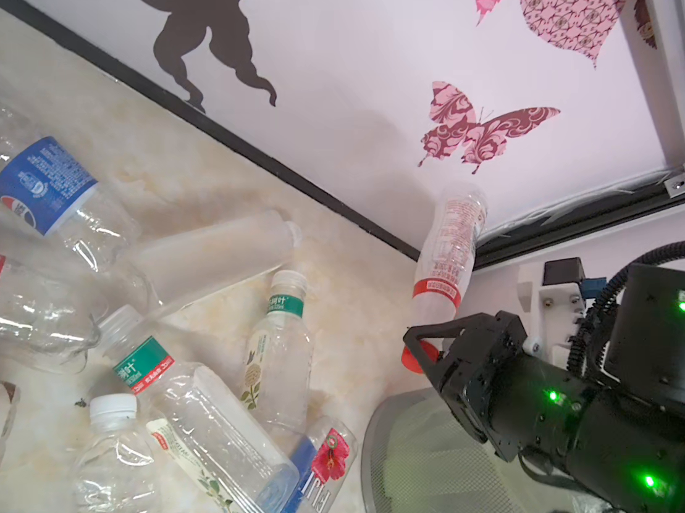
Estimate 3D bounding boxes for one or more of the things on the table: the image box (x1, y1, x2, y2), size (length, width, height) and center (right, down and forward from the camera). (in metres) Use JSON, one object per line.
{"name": "plastic bottle green label", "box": [114, 336, 175, 394], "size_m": [0.030, 0.027, 0.047], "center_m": [-0.168, 0.087, 0.328]}

